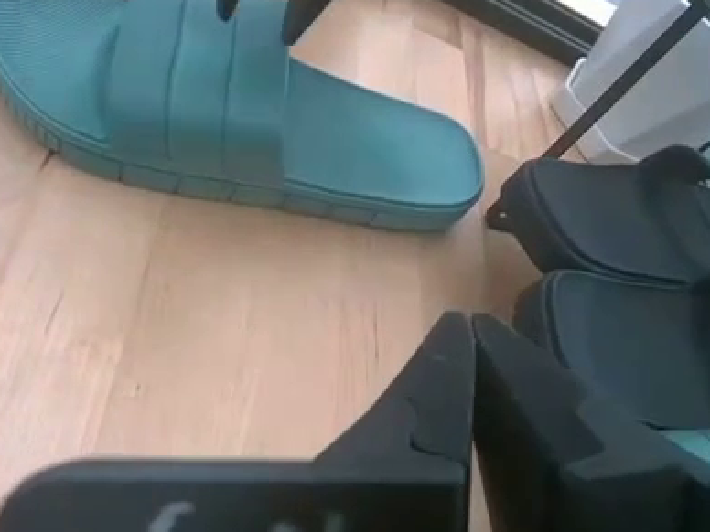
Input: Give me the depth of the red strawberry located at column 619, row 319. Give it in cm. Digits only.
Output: Red strawberry not found.
Input: Locate the teal slide and estimate the distance from the camera (cm).
Output: column 361, row 147, 32.7 centimeters
